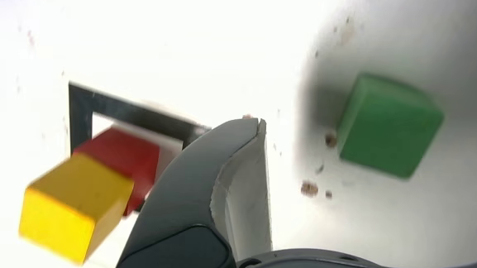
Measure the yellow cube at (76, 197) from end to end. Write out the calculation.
Real size: about 5.5 cm
Edge pixels: (51, 249), (95, 160)
Size in the image = sqrt((95 - 51)^2 + (249 - 160)^2) = 99 px
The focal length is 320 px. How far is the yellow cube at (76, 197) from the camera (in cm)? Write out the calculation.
Depth = focal length * real size / size in the image = 320 * 5.5 / 99 = 17.8 cm
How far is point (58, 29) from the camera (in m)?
0.208
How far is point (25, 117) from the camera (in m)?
0.245
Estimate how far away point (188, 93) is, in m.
0.213
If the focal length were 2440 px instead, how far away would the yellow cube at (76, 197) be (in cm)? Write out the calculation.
Depth = focal length * real size / size in the image = 2440 * 5.5 / 99 = 135.6 cm
